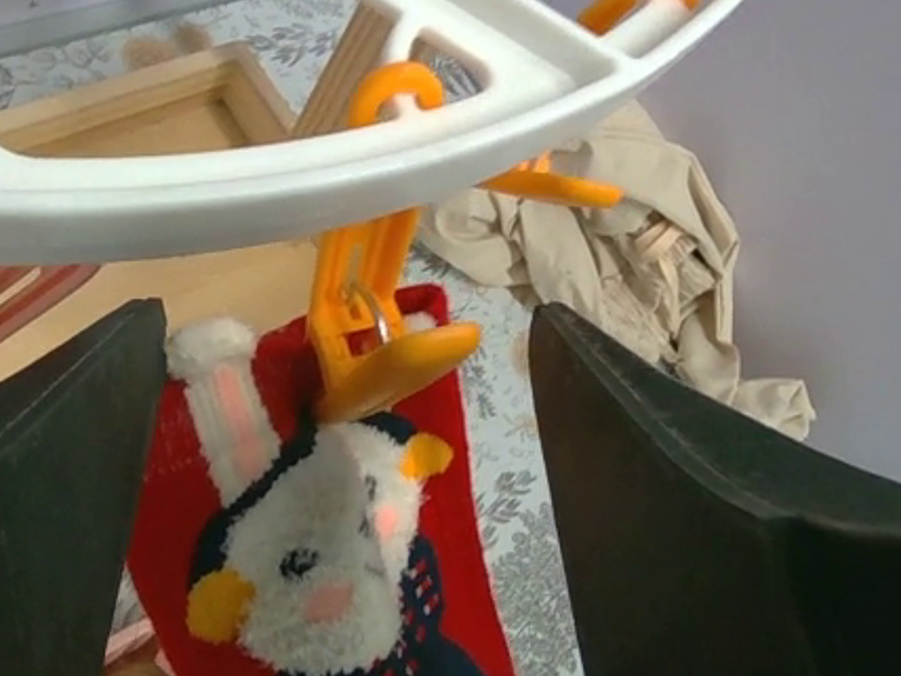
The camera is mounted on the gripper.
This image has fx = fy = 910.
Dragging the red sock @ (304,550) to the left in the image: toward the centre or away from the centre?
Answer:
Away from the centre.
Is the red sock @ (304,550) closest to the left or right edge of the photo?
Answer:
Left.
